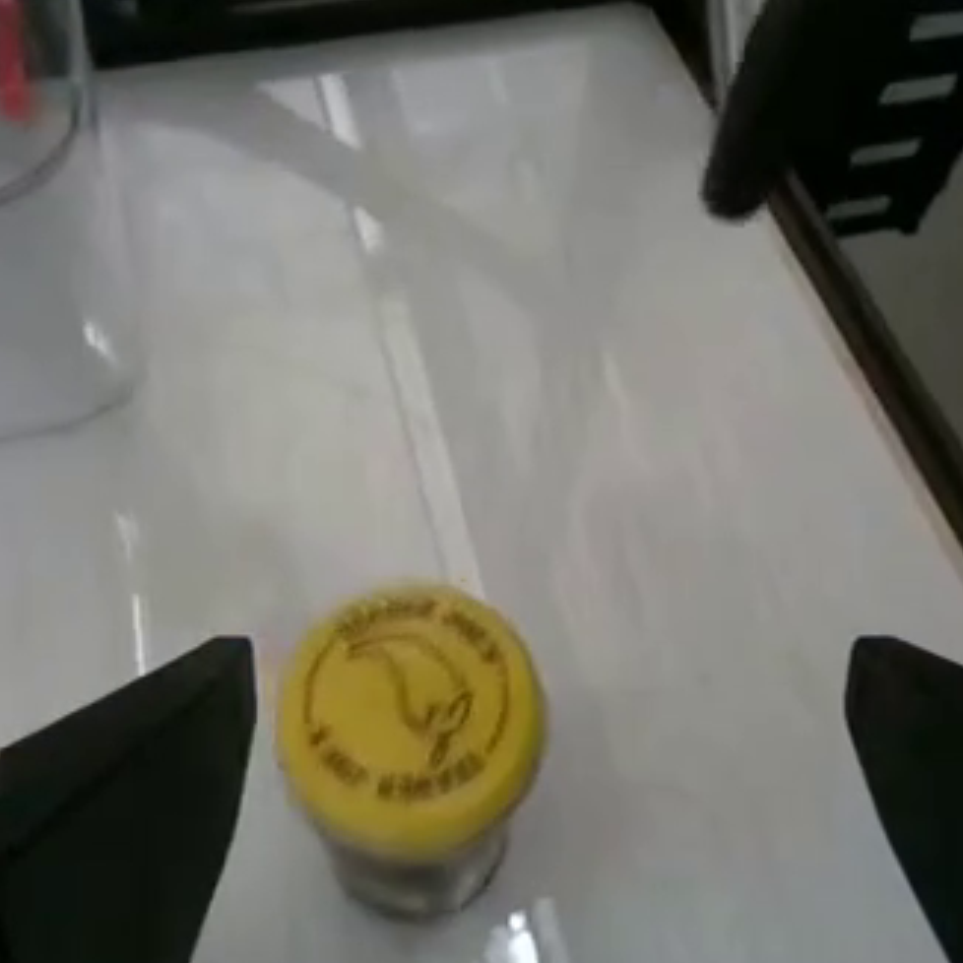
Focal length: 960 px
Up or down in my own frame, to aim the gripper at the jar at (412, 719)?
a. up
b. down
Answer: b. down
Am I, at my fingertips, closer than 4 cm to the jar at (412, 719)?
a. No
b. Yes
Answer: a. No
